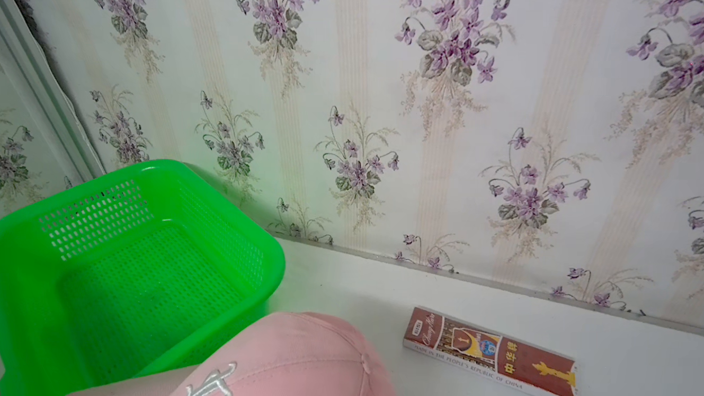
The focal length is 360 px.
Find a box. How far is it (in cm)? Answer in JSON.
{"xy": [517, 364], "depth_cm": 39.7}
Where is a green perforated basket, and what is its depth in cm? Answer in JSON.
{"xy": [125, 273], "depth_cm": 52.3}
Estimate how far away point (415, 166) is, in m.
0.483
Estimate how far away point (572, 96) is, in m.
0.381
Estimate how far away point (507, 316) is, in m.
0.464
